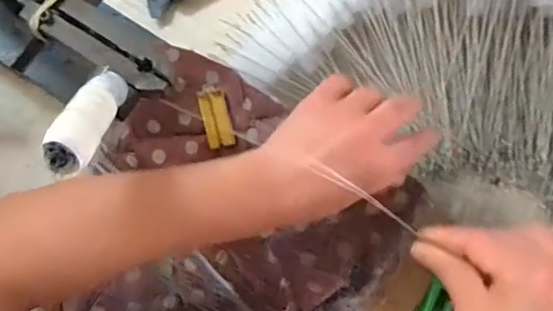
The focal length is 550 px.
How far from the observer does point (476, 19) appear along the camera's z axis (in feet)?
1.66

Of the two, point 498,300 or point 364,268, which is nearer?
point 498,300

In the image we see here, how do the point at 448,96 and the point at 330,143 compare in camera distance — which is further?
the point at 448,96

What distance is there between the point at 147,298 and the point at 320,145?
223 mm

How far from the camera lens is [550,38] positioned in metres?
0.53

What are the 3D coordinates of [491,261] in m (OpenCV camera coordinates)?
(0.116, 0.057, 0.318)

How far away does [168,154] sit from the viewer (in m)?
0.47

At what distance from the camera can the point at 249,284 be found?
0.49m

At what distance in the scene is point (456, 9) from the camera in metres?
0.50

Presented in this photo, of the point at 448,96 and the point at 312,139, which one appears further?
the point at 448,96

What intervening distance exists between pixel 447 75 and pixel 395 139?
157 millimetres

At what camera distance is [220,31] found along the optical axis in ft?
1.77

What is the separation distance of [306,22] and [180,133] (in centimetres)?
14.8

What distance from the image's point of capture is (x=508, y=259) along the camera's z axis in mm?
309

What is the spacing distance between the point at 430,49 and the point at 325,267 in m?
0.22

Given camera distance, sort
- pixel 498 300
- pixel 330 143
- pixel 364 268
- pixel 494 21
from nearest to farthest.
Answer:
1. pixel 498 300
2. pixel 330 143
3. pixel 364 268
4. pixel 494 21

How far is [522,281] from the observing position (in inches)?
11.77

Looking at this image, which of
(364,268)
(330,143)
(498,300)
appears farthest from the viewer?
(364,268)

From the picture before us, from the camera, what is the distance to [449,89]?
1.690 ft

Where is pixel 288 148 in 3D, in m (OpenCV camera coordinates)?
(0.007, -0.005, 0.377)

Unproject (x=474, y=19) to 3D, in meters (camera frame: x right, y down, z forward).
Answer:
(0.175, -0.123, 0.503)

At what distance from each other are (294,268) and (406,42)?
229mm

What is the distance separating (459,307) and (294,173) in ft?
0.40
